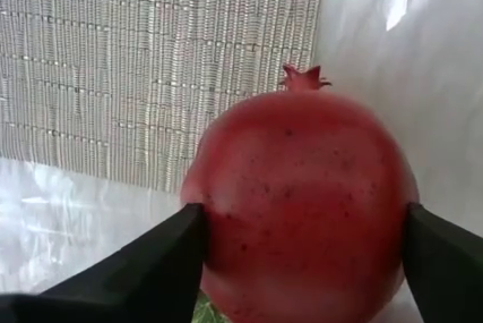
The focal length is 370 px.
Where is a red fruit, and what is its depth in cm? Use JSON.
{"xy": [300, 181], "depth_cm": 9.3}
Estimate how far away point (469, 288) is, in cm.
7.2
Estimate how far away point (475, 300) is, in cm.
7.1
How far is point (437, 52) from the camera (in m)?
0.157
